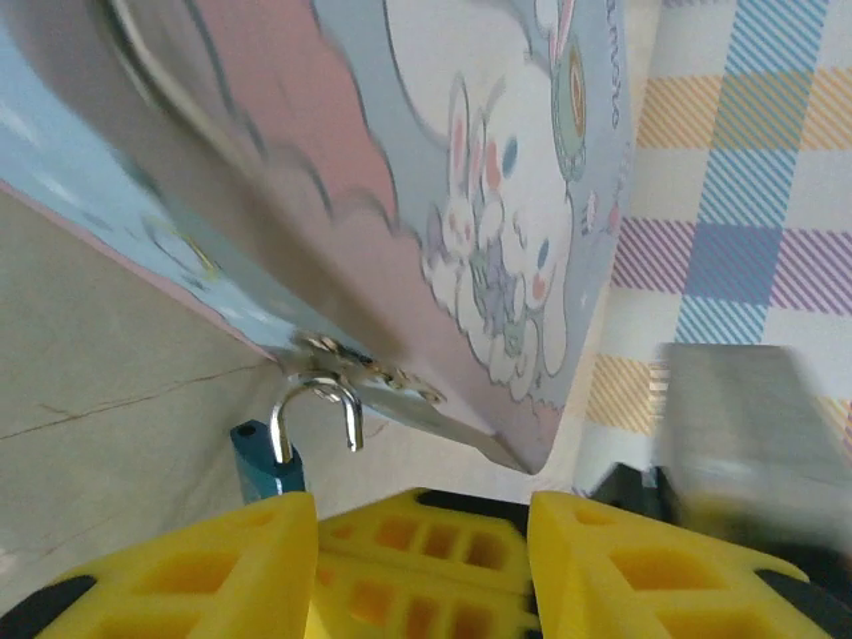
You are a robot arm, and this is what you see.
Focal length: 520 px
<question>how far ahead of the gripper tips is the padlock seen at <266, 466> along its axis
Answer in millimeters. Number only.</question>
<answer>31</answer>
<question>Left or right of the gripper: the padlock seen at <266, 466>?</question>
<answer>left</answer>
